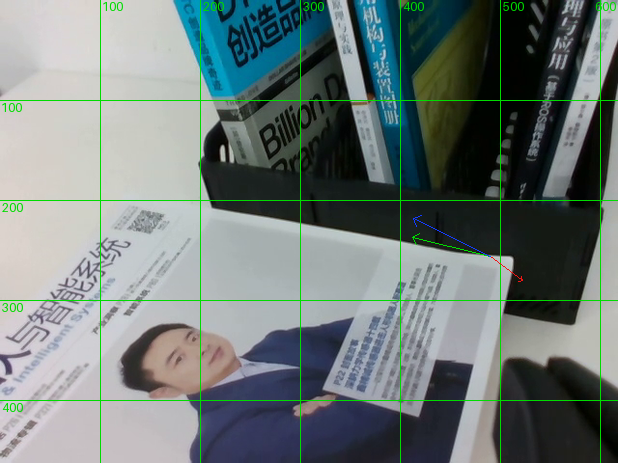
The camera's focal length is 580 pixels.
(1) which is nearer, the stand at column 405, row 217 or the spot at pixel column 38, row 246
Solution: Of the stand at column 405, row 217 and the spot at pixel column 38, row 246, the lower depth value goes to the stand at column 405, row 217.
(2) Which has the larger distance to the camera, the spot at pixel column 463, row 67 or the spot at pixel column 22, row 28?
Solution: Between the spot at pixel column 22, row 28 and the spot at pixel column 463, row 67, the one that lies farther from the camera is the spot at pixel column 22, row 28.
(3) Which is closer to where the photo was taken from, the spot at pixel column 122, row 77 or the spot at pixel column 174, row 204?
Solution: In the depth comparison of the spot at pixel column 122, row 77 and the spot at pixel column 174, row 204, the closer one is the spot at pixel column 174, row 204.
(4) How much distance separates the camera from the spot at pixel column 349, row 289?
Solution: The distance from the camera to the spot at pixel column 349, row 289 is 0.355 metres.
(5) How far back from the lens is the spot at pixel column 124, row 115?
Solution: The camera is separated from the spot at pixel column 124, row 115 by 0.617 metres.
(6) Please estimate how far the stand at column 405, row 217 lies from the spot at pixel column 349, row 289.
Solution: The estimated distance from the spot at pixel column 349, row 289 to the stand at column 405, row 217 is 0.057 metres.
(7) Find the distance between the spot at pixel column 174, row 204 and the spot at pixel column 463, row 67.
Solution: The straight-line distance between the spot at pixel column 174, row 204 and the spot at pixel column 463, row 67 is 0.247 metres.
